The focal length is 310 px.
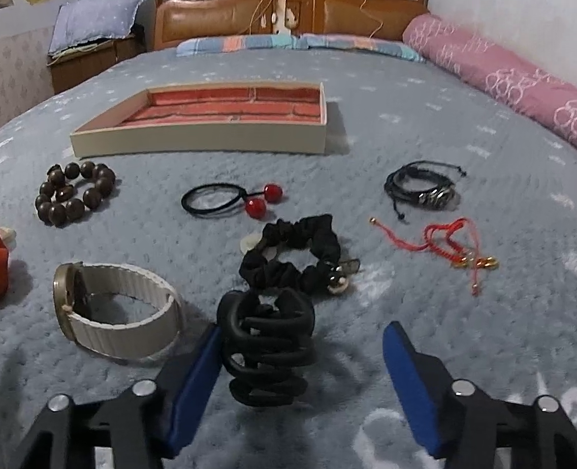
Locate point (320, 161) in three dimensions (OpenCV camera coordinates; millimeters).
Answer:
(33, -75, 316)

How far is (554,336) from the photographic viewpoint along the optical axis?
13.1 cm

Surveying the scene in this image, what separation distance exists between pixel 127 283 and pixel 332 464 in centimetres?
14.6

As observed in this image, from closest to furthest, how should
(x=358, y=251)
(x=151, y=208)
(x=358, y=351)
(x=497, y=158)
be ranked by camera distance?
(x=358, y=351)
(x=358, y=251)
(x=151, y=208)
(x=497, y=158)

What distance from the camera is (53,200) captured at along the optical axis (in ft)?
0.874

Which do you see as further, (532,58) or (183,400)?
(532,58)

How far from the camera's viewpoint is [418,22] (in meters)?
1.388

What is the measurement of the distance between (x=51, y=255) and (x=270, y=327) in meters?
0.210

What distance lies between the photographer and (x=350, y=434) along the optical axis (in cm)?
10.8

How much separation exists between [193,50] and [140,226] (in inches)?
58.53

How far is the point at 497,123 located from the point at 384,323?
21.65 inches

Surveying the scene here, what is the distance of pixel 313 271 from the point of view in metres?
0.170

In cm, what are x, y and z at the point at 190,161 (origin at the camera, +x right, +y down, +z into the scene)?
(-10.4, -7.7, 31.6)

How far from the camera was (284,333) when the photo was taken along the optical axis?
0.348ft

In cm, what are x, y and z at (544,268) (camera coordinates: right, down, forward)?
(19.5, 2.4, 17.9)

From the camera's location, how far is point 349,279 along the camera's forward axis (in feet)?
0.598

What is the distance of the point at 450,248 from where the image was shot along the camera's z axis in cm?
20.2

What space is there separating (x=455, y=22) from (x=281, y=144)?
170.7 centimetres

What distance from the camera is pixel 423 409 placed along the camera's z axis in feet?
0.224

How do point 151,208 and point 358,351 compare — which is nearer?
point 358,351

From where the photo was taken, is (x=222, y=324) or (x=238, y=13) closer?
(x=222, y=324)

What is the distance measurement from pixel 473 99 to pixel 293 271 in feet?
2.525

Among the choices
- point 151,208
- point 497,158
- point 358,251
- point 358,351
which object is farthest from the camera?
point 497,158
